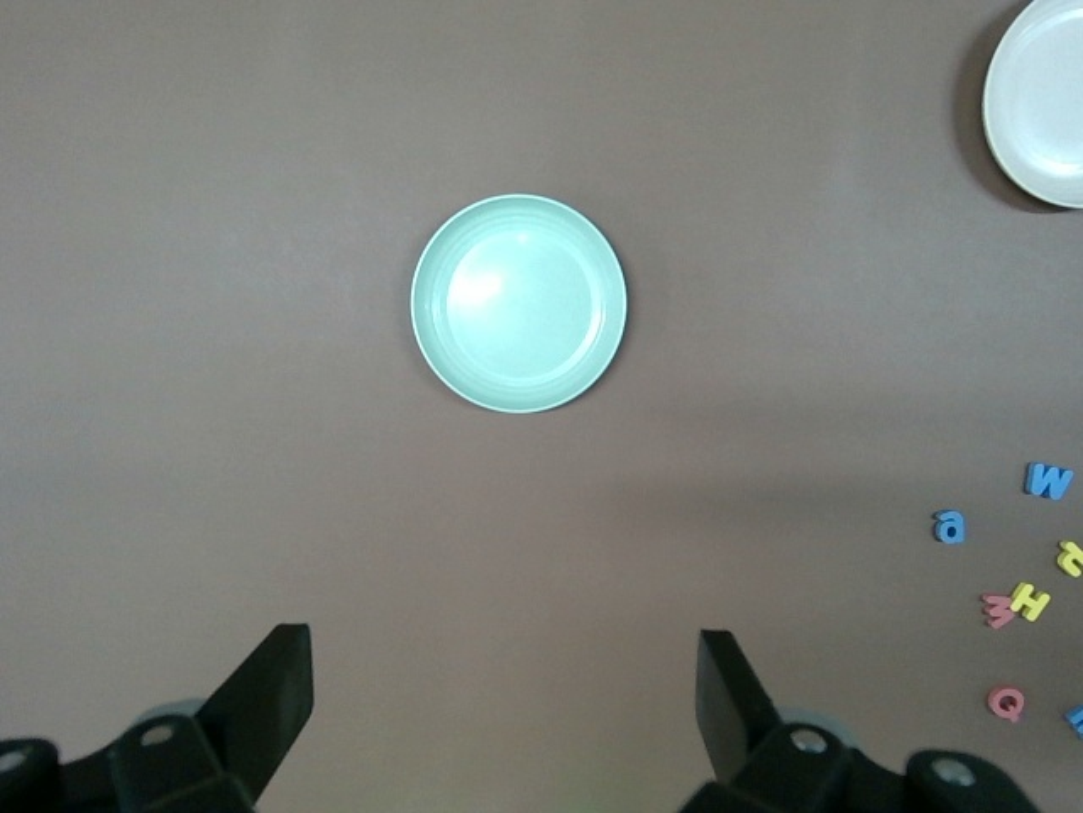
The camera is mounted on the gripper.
The green plate is approximately twenty centimetres in width.
The green plate lies at roughly sixty-two centimetres from the camera.
